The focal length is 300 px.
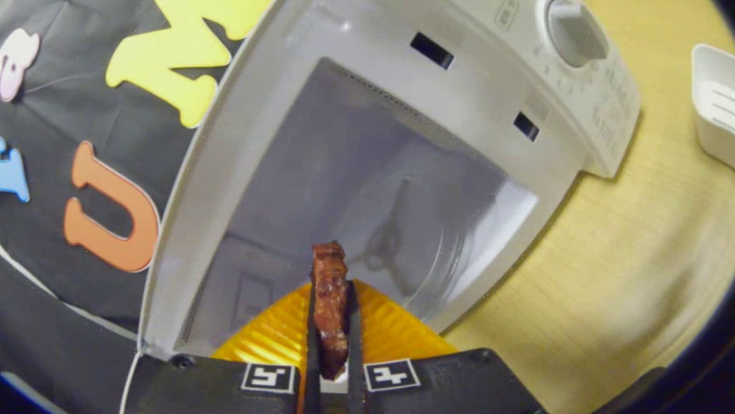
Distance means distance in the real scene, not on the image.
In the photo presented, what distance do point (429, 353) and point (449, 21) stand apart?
5.61 inches

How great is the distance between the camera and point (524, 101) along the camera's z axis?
0.443 feet

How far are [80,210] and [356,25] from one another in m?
0.78

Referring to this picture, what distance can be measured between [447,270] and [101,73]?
0.77m

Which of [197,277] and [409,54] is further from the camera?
[197,277]

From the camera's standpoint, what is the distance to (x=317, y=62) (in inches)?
4.11

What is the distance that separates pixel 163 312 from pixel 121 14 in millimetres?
726

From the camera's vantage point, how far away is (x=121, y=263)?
1.711 ft

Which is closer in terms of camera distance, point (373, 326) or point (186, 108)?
point (373, 326)

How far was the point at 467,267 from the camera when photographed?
0.720ft

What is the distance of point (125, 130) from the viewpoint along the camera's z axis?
0.44 metres

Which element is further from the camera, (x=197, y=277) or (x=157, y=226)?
(x=157, y=226)

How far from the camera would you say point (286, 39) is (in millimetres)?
95

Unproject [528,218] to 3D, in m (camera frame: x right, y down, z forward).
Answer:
(0.120, 0.014, 0.193)

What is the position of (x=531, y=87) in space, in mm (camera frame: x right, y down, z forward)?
(90, -66, 123)

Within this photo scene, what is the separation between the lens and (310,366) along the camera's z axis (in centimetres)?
7.3

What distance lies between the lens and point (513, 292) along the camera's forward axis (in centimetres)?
21.4

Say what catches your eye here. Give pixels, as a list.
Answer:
- white empty tray (729,108)
